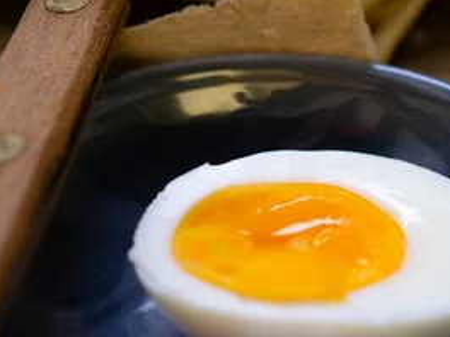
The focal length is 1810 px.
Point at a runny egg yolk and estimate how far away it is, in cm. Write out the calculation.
Position in the image: (288, 242)
Endpoints: (173, 239), (404, 245)
Size in the image = √((404 - 173)² + (245 - 239)²) = 231 px
Real size ≈ 3.6 cm
Depth = focal length · real size / size in the image = 1810 · 3.6 / 231 = 28.2 cm
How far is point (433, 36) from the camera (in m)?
0.385
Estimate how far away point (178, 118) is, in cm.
30.7
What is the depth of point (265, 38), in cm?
31.9
